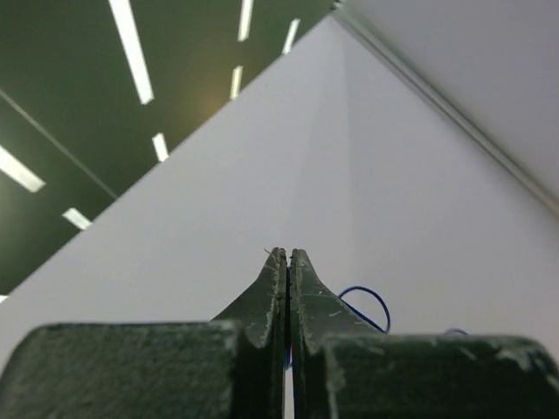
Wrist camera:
Camera-to-pixel [534, 203] range?
approximately 86.4 cm
how far is it pixel [43, 144] to pixel [432, 153]
approximately 176.5 cm
Does pixel [486, 146] lie beyond 50 cm of the camera? Answer yes or no.
yes
Is it more than 200 cm from the camera to pixel [432, 153]? Answer yes or no.
no
How far off is pixel [488, 28] from whoever took this picture?
approximately 67.9 cm
